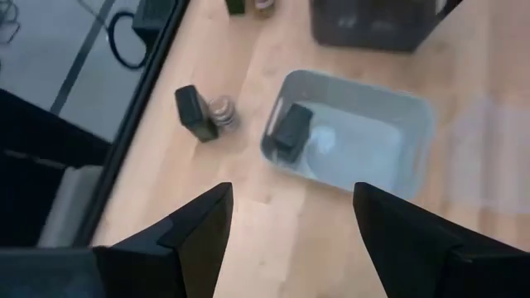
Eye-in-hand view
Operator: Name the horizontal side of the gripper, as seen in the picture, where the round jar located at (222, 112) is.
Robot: left
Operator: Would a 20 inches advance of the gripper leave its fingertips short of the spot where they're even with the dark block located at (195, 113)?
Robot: no
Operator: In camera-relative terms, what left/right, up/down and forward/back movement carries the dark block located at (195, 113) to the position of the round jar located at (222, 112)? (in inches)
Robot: right: 1.3 inches, up: 0.2 inches and forward: 0.9 inches
